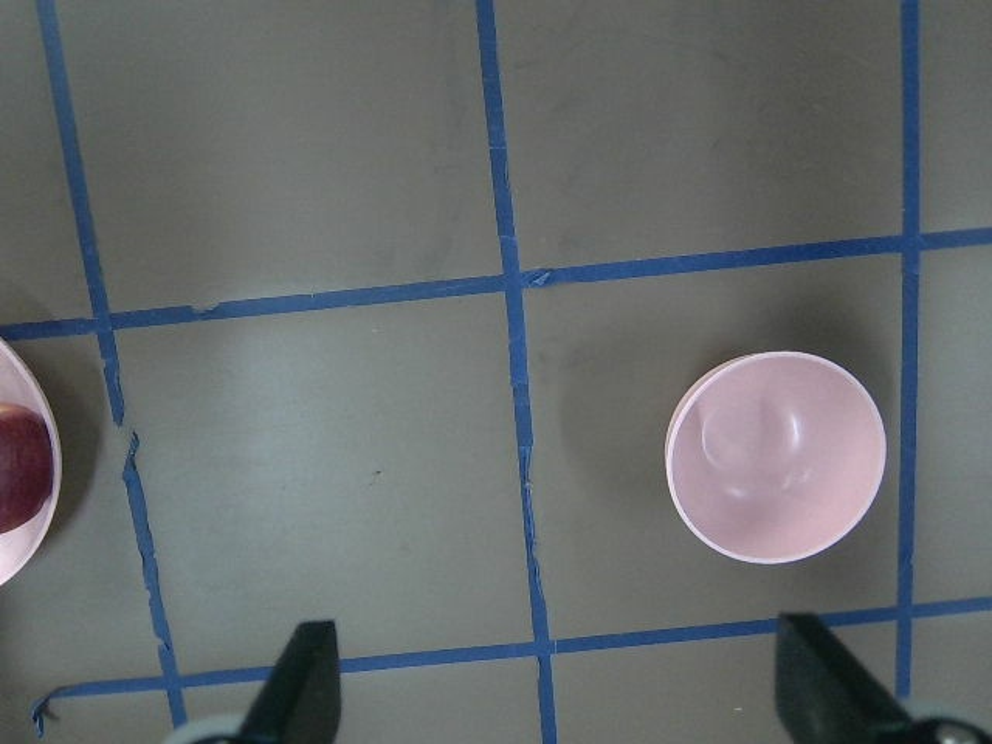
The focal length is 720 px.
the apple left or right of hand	left
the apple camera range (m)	0.388
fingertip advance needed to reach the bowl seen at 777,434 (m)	0.275
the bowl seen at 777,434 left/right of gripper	right
